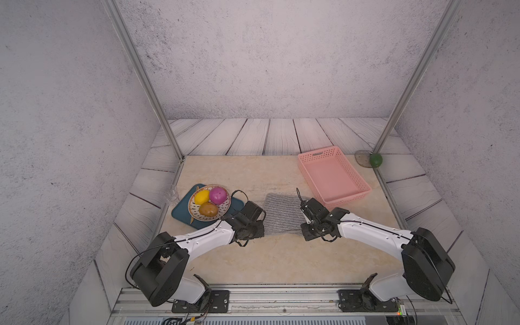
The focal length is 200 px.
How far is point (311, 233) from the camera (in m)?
0.768
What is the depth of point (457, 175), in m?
0.731
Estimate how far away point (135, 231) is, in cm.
84.9
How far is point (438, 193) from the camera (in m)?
0.814
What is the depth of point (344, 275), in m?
0.811
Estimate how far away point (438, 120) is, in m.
0.807
